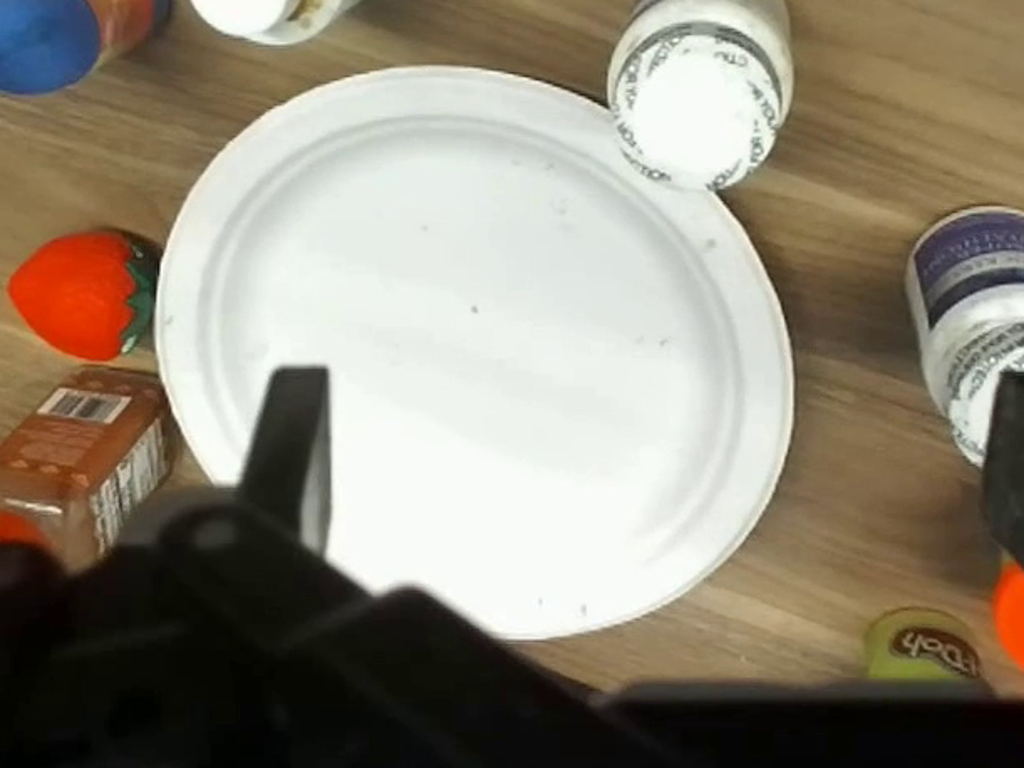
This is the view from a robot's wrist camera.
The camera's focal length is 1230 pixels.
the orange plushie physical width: 5.1 centimetres.
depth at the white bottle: 28.6 centimetres.
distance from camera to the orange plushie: 41.7 centimetres.
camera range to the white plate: 43.0 centimetres.
